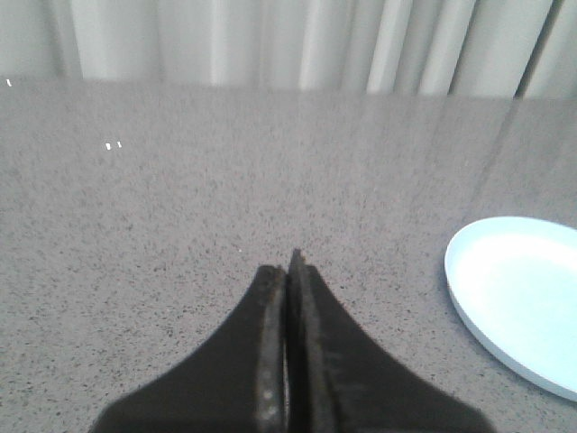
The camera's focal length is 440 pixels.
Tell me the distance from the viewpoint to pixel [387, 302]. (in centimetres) Approximately 34.3 centimetres.
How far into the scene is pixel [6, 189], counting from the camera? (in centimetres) 41.9 centimetres, roughly.
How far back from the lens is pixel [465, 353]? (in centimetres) Estimated at 31.1 centimetres.
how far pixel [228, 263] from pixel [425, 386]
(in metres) 0.308 metres
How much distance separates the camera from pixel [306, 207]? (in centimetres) About 43.5 centimetres.
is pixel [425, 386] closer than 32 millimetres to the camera No.
